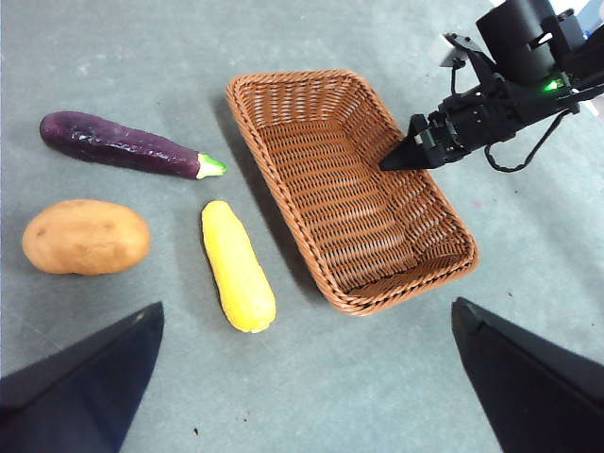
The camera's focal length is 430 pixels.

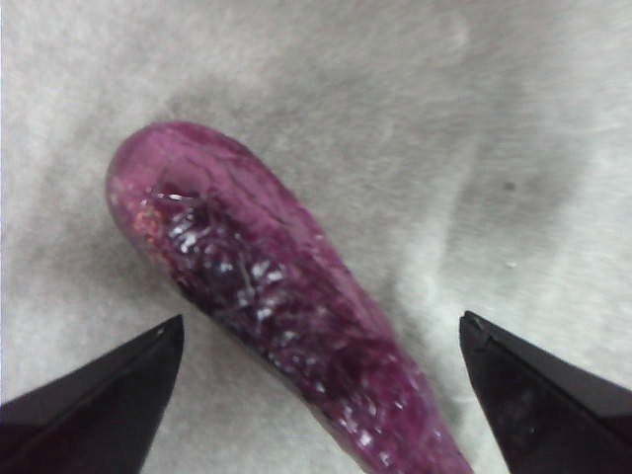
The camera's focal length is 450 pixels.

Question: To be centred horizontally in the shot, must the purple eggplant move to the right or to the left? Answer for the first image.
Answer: right

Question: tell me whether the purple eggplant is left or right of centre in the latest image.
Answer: left

